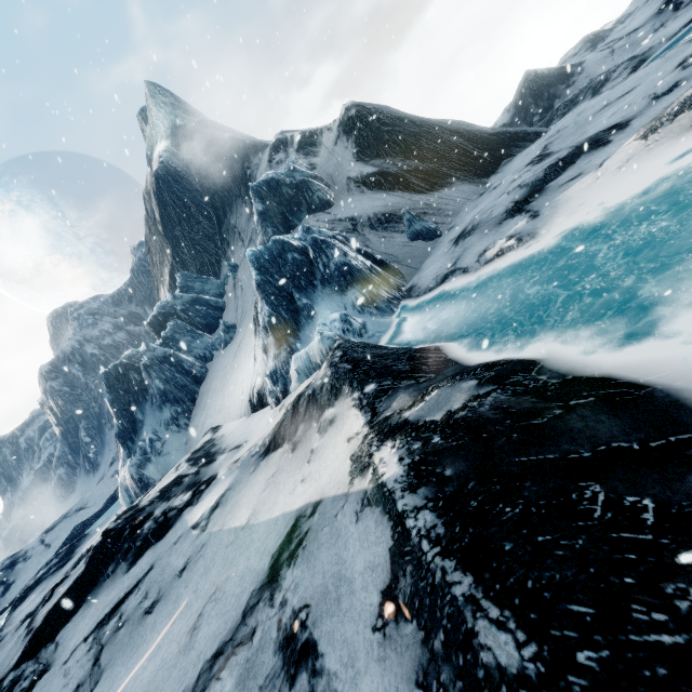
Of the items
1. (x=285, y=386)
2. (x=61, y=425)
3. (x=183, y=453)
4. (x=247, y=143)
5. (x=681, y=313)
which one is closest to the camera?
(x=681, y=313)

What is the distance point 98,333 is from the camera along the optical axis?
210ft

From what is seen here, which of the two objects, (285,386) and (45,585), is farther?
(45,585)

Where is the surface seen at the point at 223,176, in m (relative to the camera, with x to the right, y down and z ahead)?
(-12.97, -17.88, 36.56)

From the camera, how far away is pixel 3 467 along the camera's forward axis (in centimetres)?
7550

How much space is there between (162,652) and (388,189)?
21881 mm

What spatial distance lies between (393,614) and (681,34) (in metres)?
28.0

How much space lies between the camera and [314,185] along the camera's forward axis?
22.7 m

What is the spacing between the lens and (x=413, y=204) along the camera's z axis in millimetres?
19141

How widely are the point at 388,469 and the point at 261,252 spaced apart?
1573 centimetres

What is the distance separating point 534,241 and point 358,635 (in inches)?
364

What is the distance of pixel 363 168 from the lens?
2261cm

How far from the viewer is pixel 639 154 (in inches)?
331

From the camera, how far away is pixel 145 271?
67562mm

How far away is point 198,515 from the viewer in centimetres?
888

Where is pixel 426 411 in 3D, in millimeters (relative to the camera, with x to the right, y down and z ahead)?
(1141, 927, 4902)

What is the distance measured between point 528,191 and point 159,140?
157ft

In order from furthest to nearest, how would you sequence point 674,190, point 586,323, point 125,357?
point 125,357, point 674,190, point 586,323

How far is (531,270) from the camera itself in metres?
8.23

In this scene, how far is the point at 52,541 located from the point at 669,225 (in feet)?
155

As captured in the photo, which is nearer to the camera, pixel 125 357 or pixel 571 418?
pixel 571 418

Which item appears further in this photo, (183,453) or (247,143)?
(247,143)

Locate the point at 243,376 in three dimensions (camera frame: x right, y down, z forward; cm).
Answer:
(-546, 165, 1850)
